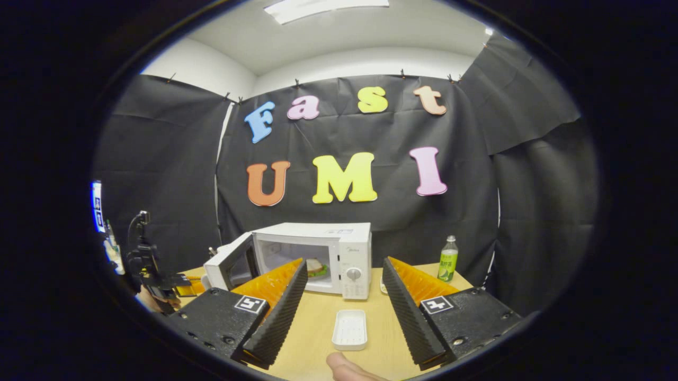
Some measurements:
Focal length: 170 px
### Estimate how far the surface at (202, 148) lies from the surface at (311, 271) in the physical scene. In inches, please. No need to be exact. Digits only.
45

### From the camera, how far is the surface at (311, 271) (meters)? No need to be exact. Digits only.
0.56

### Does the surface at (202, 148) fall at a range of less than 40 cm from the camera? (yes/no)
No

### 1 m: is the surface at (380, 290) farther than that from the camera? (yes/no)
No

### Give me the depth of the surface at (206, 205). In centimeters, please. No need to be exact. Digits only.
84

